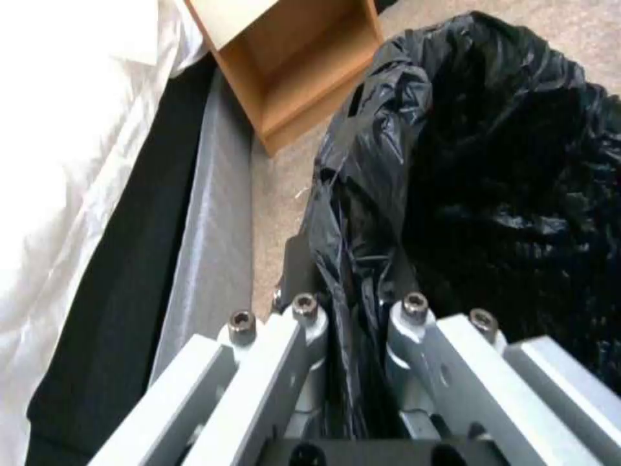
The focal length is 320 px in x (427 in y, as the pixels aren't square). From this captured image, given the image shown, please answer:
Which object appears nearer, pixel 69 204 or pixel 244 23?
pixel 69 204

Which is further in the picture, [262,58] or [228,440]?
[262,58]

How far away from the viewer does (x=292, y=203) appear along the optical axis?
2.669 ft

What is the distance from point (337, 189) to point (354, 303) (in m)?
0.034

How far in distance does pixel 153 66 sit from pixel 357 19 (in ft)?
2.140

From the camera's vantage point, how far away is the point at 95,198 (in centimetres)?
41.6

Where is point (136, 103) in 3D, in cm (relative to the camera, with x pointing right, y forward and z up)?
(-29.6, 53.4, 16.2)

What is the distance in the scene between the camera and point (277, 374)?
0.072 meters

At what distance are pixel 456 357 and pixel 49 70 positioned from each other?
0.537m

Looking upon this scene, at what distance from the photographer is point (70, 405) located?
0.353 m

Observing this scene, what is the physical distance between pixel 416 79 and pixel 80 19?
541mm

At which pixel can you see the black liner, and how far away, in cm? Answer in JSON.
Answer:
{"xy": [363, 214], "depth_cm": 11.6}

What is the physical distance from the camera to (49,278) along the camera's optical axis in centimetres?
32.8

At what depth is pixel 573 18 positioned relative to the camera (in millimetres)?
658

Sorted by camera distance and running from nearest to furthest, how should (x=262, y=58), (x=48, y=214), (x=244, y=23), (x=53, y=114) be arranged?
(x=48, y=214) < (x=53, y=114) < (x=244, y=23) < (x=262, y=58)

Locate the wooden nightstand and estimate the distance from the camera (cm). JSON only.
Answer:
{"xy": [303, 72], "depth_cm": 100.2}

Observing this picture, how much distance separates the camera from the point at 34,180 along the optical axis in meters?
0.341

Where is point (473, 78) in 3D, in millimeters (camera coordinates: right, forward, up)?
(84, 163, 59)

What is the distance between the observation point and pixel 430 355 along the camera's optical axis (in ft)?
0.273
